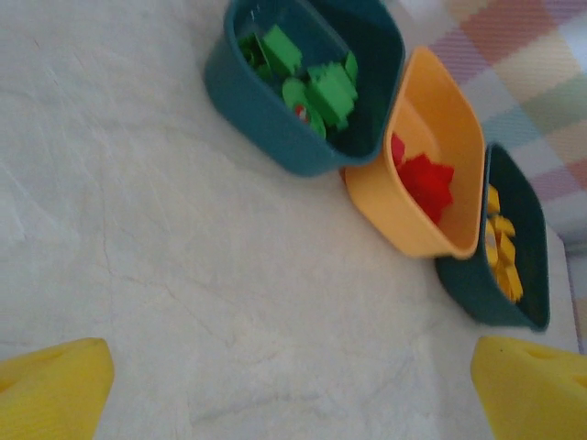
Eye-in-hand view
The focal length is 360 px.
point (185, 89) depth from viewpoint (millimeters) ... 285
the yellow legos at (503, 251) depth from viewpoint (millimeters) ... 484
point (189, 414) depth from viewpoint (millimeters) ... 220
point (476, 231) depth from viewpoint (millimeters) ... 381
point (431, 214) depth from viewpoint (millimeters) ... 413
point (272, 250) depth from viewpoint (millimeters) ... 293
